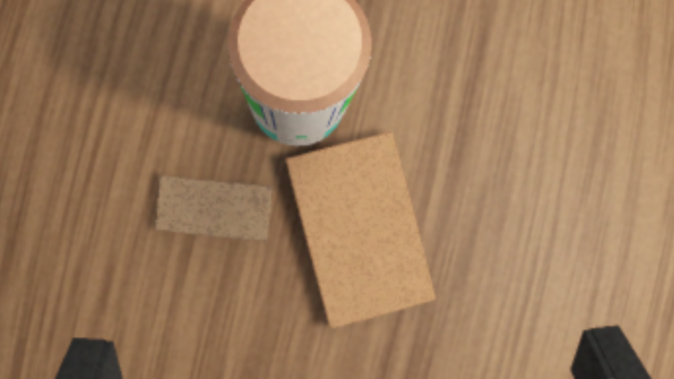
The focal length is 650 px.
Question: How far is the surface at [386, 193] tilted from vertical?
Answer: 90 deg

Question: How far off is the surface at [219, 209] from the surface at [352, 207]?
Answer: 7.3cm

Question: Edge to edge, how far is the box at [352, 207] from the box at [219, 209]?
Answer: 1.1cm

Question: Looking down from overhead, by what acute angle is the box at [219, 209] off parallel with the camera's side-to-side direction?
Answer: 5 deg

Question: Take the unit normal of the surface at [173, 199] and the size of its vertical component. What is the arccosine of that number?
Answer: 0 deg

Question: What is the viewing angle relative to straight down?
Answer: 4 deg

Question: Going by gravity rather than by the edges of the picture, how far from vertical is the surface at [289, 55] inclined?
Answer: 90 deg

